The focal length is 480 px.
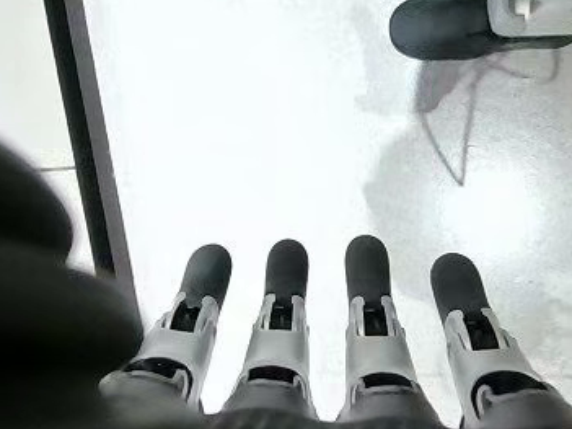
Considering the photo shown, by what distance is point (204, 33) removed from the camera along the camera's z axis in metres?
0.493

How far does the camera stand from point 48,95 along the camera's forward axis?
50.0cm

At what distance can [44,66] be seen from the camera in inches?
19.62

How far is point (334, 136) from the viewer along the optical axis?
0.476 meters

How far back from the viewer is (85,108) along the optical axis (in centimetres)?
52.0

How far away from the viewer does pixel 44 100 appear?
495 millimetres

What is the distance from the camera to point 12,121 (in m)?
0.459

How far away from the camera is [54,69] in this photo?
509mm
